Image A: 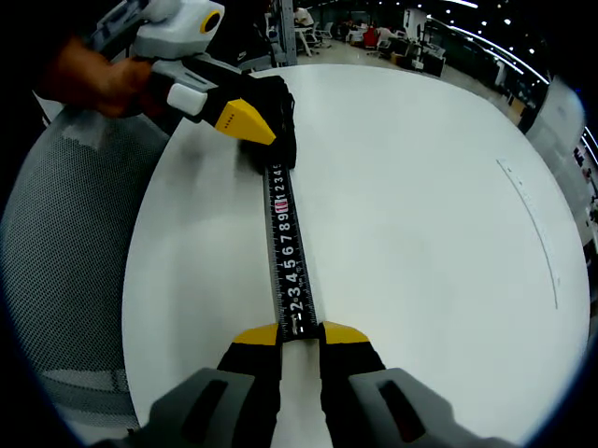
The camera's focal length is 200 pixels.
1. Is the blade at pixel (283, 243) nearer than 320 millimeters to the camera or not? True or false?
True.
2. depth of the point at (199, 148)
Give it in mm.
233 millimeters.
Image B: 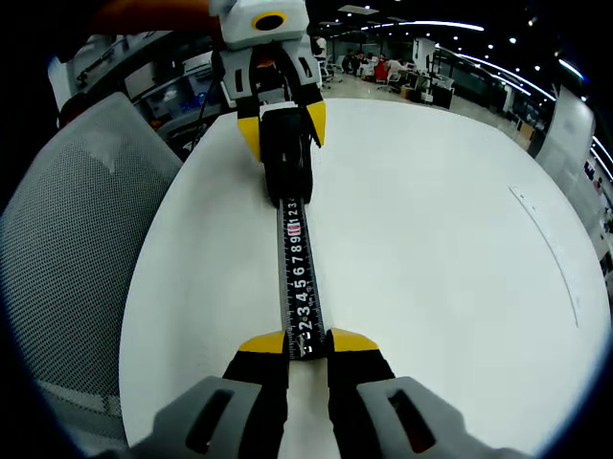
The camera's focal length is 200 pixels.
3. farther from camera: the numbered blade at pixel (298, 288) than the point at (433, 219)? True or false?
False.
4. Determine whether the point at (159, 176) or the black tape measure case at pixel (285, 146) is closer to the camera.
The black tape measure case at pixel (285, 146).
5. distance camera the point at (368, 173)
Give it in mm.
236 millimeters.
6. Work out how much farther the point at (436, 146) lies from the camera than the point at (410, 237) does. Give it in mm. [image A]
62 millimeters.
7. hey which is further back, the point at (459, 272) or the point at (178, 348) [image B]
The point at (459, 272).
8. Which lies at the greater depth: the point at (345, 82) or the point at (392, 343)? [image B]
The point at (345, 82).
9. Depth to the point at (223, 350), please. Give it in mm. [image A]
118 millimeters.
